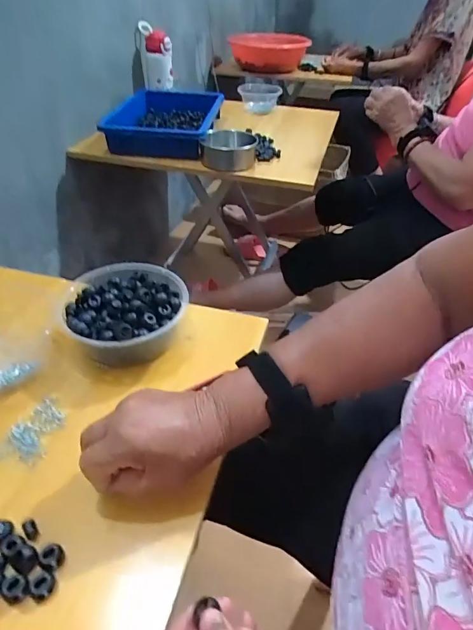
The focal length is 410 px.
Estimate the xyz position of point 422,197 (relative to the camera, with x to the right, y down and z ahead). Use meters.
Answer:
(0.416, -0.264, 0.926)

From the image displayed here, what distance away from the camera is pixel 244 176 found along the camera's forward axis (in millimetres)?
908

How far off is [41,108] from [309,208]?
2.894 feet

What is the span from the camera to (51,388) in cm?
43.5

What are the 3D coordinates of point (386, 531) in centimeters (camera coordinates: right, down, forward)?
(9.5, 13.7, 26.3)

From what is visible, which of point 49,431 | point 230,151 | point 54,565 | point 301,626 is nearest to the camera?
point 54,565

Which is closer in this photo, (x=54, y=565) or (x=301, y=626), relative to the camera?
(x=54, y=565)

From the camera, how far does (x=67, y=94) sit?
118.5cm

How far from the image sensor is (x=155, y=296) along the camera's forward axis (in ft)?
1.52

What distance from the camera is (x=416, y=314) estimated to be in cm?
31.8

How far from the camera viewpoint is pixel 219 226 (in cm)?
123.8

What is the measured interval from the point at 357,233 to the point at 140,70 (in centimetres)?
73.4

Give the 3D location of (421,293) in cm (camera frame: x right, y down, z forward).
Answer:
(14.3, -1.7, 32.0)

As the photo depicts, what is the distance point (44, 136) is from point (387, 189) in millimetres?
1044

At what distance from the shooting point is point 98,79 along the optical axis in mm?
1138

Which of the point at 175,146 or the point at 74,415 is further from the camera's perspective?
the point at 175,146

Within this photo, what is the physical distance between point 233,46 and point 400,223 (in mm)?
1018

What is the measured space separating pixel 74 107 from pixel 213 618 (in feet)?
4.33

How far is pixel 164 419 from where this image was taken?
32.4 cm

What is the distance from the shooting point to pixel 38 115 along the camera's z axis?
1.24 metres

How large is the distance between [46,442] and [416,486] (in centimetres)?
32.7

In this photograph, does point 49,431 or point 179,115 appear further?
point 179,115

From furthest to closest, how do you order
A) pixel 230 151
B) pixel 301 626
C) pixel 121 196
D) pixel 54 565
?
pixel 121 196
pixel 230 151
pixel 301 626
pixel 54 565
